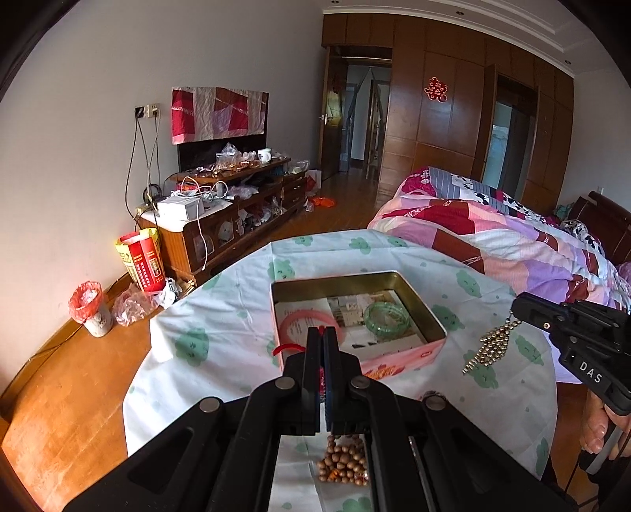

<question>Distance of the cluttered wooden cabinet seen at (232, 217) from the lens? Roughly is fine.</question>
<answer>approximately 1.39 m</answer>
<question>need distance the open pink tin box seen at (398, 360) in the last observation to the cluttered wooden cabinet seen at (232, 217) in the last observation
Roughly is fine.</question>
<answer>approximately 1.37 m</answer>
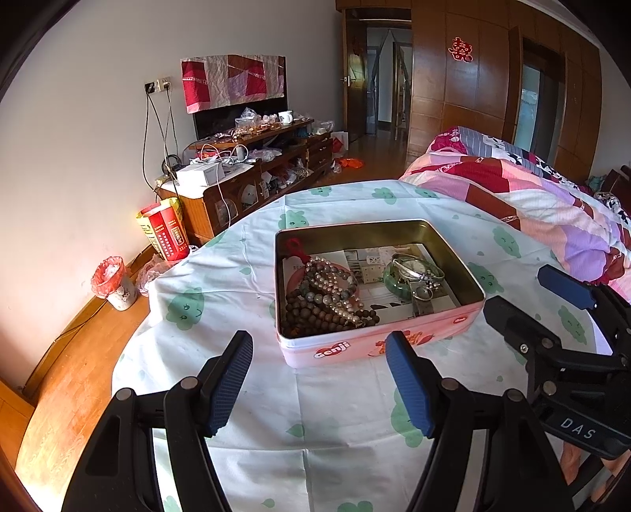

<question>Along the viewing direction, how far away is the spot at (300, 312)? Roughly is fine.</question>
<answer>approximately 0.21 m</answer>
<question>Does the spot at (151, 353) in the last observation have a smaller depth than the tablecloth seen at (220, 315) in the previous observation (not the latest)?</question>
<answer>yes</answer>
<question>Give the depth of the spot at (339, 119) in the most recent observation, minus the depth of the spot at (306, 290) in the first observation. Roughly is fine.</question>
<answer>2.31 m</answer>
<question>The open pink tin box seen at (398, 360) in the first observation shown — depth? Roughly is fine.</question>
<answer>approximately 0.24 m</answer>
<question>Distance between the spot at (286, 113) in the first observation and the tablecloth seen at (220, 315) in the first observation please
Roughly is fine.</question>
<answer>approximately 2.45 m</answer>
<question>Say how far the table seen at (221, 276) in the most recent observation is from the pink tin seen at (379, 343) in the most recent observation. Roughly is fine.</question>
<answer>approximately 0.19 m</answer>
